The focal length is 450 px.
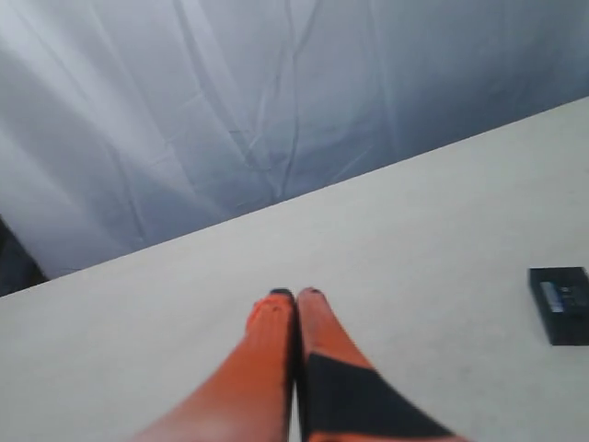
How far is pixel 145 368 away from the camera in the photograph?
0.53 m

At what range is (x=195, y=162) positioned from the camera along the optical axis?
832 mm

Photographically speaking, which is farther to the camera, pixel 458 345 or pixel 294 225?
pixel 294 225

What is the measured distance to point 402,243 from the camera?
61.8 centimetres

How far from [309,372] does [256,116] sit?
0.76m

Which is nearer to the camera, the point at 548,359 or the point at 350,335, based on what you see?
the point at 548,359

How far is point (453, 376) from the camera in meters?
0.45

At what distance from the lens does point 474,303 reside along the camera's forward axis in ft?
1.68

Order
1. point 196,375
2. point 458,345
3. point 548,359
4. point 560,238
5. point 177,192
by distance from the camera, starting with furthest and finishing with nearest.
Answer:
1. point 177,192
2. point 560,238
3. point 196,375
4. point 458,345
5. point 548,359

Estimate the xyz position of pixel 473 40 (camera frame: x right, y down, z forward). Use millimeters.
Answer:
(333, -297, 846)

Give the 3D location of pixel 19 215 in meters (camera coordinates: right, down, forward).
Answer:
(-0.467, 0.026, 0.781)

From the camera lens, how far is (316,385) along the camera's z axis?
0.246 ft

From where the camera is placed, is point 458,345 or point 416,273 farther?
point 416,273

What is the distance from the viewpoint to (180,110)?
2.546 feet

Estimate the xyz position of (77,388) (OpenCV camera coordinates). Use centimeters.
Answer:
(-25.0, 21.7, 53.1)

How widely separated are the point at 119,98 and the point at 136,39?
9.9 centimetres

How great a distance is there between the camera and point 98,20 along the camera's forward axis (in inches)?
26.17

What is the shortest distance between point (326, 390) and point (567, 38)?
1.04 meters

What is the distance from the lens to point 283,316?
0.10 m

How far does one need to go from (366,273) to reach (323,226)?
4.92 inches

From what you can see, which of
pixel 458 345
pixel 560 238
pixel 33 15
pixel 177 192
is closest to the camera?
pixel 458 345

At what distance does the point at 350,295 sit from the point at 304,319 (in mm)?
477

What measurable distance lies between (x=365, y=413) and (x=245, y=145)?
0.79 m
